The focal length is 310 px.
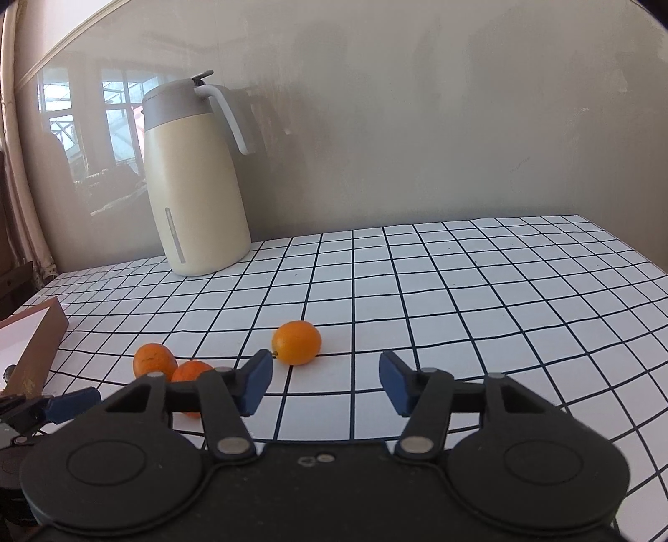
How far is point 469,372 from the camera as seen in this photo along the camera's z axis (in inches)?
7.65

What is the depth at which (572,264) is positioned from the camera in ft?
0.944

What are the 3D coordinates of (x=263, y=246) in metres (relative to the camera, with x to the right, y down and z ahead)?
(-0.099, -0.057, 0.469)

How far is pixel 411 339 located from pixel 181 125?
0.358 m

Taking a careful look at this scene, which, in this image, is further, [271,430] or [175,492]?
[271,430]

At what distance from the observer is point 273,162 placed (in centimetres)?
46.1

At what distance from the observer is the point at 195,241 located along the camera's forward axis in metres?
0.379

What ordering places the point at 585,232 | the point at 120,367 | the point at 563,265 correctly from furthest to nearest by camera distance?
the point at 585,232 → the point at 563,265 → the point at 120,367

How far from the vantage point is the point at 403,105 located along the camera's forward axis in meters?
0.404

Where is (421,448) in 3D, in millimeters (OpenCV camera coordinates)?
(19, 34, 55)

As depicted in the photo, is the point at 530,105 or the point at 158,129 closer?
the point at 158,129

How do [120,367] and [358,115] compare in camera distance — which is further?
[358,115]

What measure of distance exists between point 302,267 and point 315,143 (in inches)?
8.00

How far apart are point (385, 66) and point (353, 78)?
0.172 feet

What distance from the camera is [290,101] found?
41.5cm

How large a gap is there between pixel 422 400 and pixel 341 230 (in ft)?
1.459

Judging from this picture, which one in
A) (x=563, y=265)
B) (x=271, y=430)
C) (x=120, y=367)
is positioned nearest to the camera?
(x=271, y=430)

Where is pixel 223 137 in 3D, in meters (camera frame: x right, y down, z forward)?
(-0.143, -0.201, 0.377)

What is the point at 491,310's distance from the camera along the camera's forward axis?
0.250m

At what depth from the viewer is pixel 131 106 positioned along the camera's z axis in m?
0.419

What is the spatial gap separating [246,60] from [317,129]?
16.8cm

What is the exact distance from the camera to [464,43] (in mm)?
340

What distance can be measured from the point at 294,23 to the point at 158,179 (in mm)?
312
